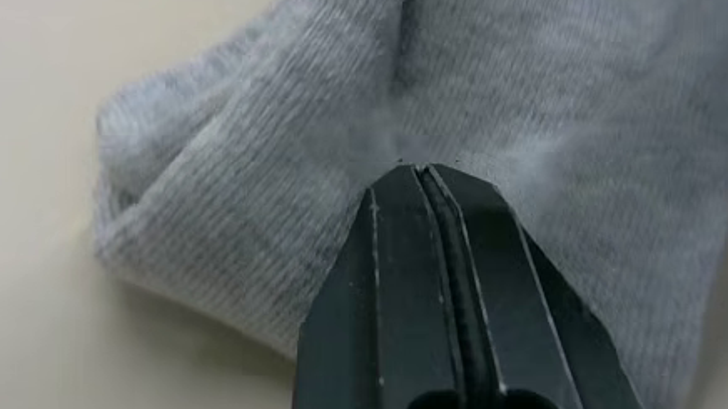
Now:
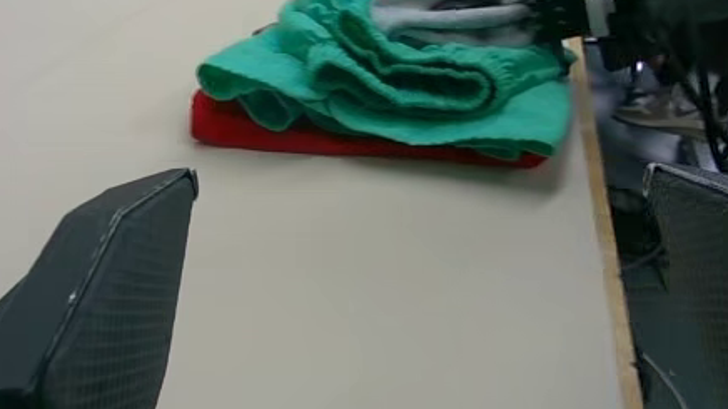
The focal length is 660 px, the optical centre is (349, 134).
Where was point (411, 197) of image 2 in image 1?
out of view
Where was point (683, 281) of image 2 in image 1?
on the gripper
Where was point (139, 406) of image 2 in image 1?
on the gripper
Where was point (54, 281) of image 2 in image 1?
on the gripper
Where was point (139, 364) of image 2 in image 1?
on the gripper
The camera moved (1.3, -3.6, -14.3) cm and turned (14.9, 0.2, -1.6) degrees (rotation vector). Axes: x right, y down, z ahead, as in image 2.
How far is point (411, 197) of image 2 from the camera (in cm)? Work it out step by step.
Same point in image 1: out of view, so can't triangulate
Depth by eye: about 35.8 cm
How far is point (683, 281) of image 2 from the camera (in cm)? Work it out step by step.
Same point in image 1: it moves with the camera, so can't triangulate
Depth by eye: about 9.1 cm
